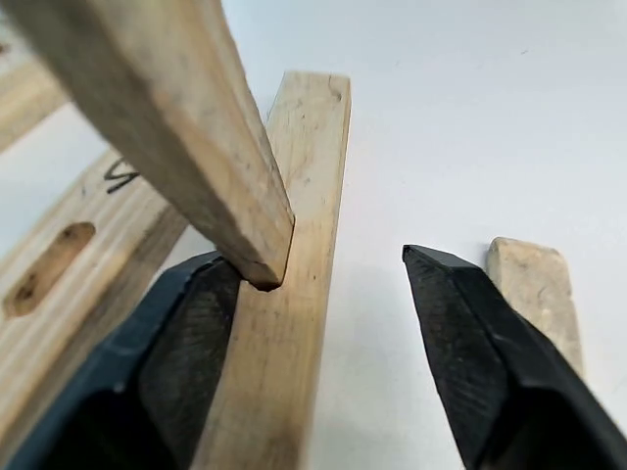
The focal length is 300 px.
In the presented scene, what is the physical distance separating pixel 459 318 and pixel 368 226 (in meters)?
0.06

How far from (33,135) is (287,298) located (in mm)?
155

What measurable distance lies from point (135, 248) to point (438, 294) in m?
0.09

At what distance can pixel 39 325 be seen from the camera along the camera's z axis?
0.256 ft

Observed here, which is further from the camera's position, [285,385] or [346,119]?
[346,119]

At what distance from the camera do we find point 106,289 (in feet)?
0.28

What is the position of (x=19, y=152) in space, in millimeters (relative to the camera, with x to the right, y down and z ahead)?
(-138, -43, 135)

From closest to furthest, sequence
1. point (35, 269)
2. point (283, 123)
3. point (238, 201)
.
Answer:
1. point (238, 201)
2. point (35, 269)
3. point (283, 123)

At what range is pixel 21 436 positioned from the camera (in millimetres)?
68

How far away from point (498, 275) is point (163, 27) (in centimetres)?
11.4

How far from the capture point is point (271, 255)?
8.4 cm

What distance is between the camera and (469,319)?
2.38 inches

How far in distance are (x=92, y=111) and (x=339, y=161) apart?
0.305ft

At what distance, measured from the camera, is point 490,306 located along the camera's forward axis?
6.1 centimetres

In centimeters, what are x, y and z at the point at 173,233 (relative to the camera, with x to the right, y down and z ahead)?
(-5.4, -0.5, 11.0)

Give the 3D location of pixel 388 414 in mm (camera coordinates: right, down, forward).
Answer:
(20, 49, 87)

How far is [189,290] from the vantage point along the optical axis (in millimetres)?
67

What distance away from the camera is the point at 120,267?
89 millimetres

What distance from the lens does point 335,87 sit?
148 mm

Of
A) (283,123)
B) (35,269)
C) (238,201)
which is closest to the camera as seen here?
(238,201)

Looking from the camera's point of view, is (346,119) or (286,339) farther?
(346,119)

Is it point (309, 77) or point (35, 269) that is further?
point (309, 77)

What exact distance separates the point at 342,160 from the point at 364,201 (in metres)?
0.02
